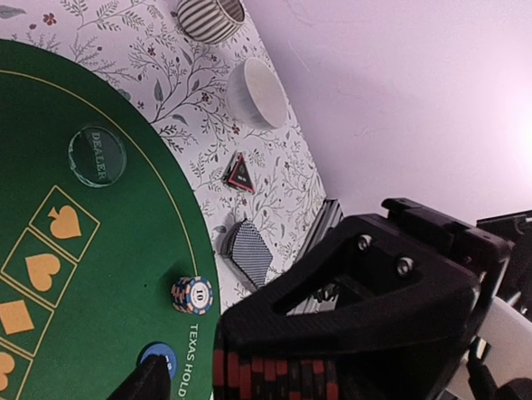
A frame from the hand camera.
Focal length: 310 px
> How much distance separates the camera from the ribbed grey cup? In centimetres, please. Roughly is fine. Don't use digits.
Thirty-seven centimetres.
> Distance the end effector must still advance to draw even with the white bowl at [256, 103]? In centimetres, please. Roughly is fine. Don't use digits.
Forty centimetres.
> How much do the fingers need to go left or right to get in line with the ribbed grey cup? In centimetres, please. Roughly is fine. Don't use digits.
Left: five centimetres.
